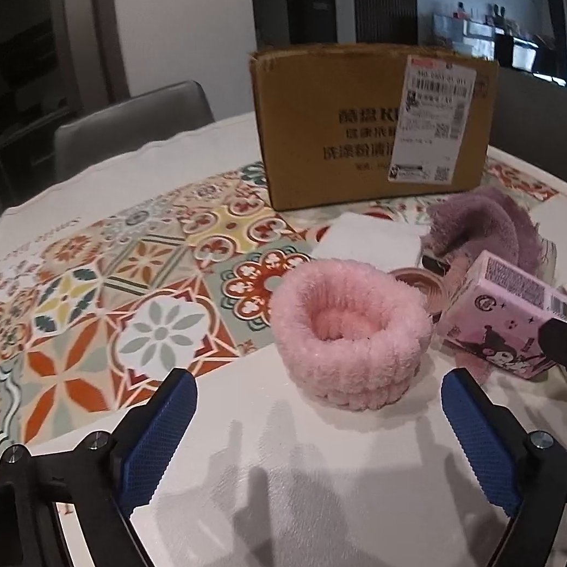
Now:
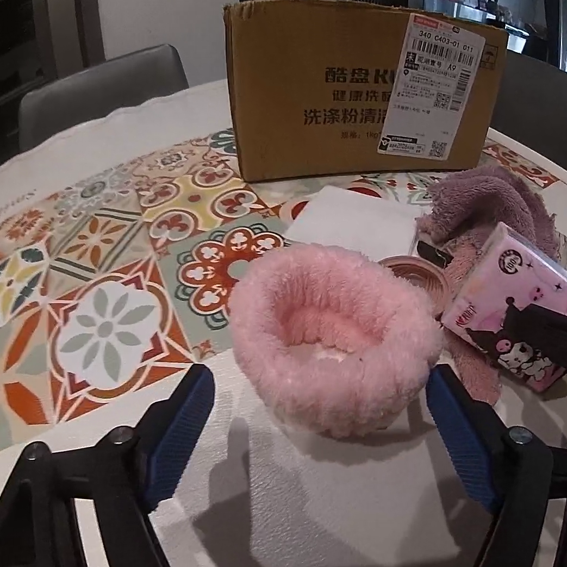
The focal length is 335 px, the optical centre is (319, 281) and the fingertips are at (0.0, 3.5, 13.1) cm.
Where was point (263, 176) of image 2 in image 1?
[290, 205]
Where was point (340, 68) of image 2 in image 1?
[351, 109]
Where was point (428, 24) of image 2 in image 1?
[423, 64]
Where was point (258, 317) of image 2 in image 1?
[292, 311]
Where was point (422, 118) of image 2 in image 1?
[425, 147]
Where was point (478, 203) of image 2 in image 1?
[468, 219]
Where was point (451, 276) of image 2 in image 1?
[449, 282]
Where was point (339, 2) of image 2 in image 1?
[346, 52]
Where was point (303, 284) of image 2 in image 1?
[326, 289]
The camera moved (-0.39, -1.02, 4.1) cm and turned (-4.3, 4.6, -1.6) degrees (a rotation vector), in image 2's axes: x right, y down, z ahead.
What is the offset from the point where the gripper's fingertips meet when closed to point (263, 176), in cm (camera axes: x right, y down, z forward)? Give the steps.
Same point in image 1: (290, 205)
Lens distortion: small
With the camera's turn undone = (290, 205) rotated by (4.3, -4.6, 1.6) degrees = (264, 176)
Parallax in x = 264 - 263 = 1 px, too small to triangulate
Depth by eye ≈ 26.0 cm
Right of the camera ≈ -4.6 cm
Down from the camera ≈ -8.5 cm
Offset = (right, down, depth) - fingertips = (-4.6, -8.5, 26.0) - (0.0, 3.5, 13.1) = (-4.6, -12.0, 12.9) cm
Would closing now pinch that exact spot? no
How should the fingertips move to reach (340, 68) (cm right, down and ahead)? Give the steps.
Same point in image 1: (351, 109)
Lens distortion: too large to triangulate
Depth by eye ≈ 20.3 cm
Right of the camera ≈ 1.5 cm
Down from the camera ≈ -15.1 cm
Offset = (right, down, depth) - fingertips = (1.5, -15.1, 20.3) - (0.0, 3.5, 13.1) = (1.5, -18.6, 7.2) cm
Would closing now pinch that exact spot? no
